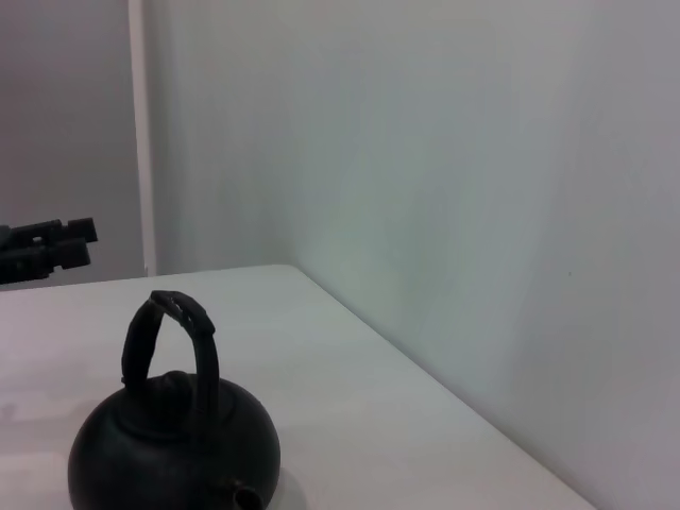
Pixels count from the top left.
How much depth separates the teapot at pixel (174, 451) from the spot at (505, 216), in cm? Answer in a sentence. Along the depth axis, the spot at (505, 216) lies beyond the teapot at pixel (174, 451) by 13.6 cm.
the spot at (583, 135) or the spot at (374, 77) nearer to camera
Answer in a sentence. Of the spot at (374, 77) and the spot at (583, 135), the one nearer the lens is the spot at (583, 135).
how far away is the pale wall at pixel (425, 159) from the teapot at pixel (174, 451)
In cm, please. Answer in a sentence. The estimated distance from the pale wall at pixel (425, 159) to the teapot at pixel (174, 451) is 32.8 cm.
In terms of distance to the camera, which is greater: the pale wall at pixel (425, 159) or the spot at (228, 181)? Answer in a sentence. Measured from the camera, the farther of the pale wall at pixel (425, 159) and the spot at (228, 181) is the spot at (228, 181).
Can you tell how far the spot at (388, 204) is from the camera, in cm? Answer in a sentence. The camera sees the spot at (388, 204) at a depth of 62.3 cm.
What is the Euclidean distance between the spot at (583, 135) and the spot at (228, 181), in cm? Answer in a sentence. The real-world distance between the spot at (583, 135) and the spot at (228, 181) is approximately 69.9 cm.
